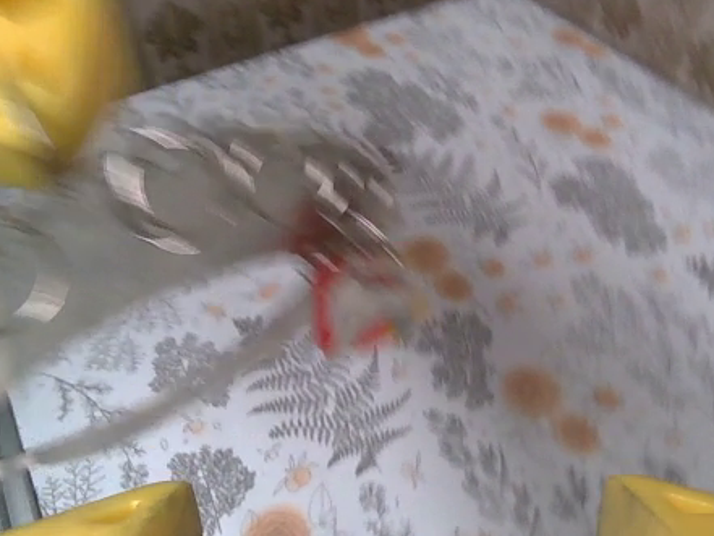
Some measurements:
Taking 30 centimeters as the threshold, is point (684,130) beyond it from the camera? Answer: Yes
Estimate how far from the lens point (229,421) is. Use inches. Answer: 17 inches
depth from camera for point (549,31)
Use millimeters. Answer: 769 millimeters
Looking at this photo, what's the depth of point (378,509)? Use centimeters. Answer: 39 centimeters
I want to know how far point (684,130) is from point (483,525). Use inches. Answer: 19 inches
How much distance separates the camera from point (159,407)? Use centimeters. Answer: 44 centimeters
